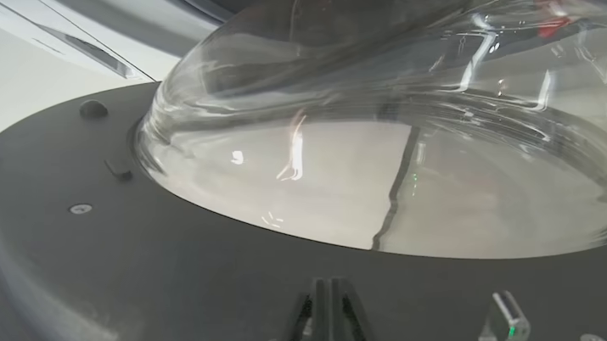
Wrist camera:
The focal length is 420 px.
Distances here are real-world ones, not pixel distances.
A straight line from the spot at (69, 18) to the spot at (126, 2) would be 45 mm long.
The spot at (182, 11) lies at a distance from the spot at (100, 48) of about 130 mm.
The segment joining the spot at (110, 2) and the spot at (51, 15) has a length of 51 mm.
The spot at (100, 48) has a depth from the camera of 374 mm.
